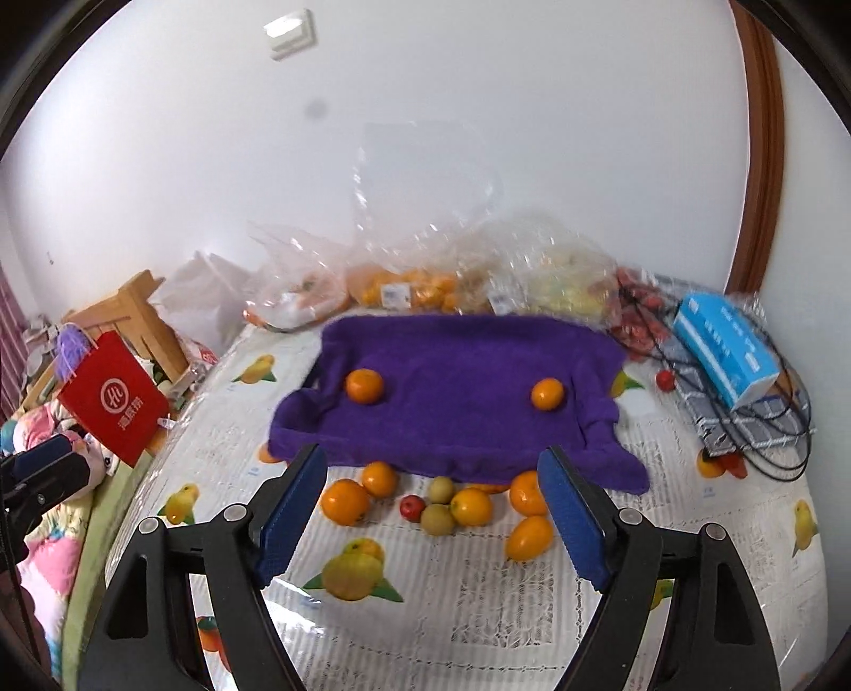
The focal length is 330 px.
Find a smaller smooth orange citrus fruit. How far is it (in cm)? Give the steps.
Position in the image: (379, 478)
Edge pixels: (360, 479), (397, 479)
Span in the image = 397 - 360 = 37 px
Physical span ≈ 3.3 cm
Depth = focal length × physical span / span in the image = 330 × 3.3 / 37 = 29.4 cm
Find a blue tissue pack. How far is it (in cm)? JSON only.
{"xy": [710, 327], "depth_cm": 29.0}
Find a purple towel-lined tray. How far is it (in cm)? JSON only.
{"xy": [456, 413], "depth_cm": 34.6}
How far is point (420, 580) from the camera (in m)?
0.23
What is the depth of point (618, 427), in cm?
30.4
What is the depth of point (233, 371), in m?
0.46
